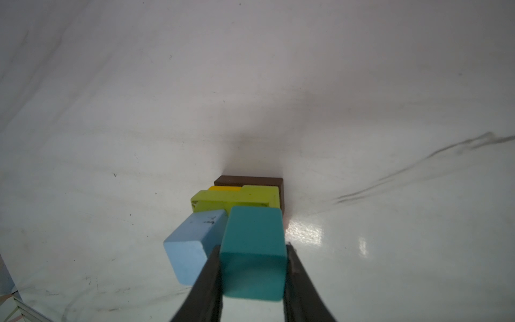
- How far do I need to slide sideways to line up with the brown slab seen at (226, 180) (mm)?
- left: 21 mm
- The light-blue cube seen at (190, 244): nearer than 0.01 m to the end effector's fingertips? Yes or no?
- no
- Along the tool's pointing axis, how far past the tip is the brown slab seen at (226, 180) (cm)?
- about 7.3 cm
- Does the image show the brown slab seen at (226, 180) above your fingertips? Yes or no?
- yes
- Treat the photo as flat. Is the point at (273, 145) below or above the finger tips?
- above
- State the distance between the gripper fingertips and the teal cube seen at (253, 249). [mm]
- about 18 mm
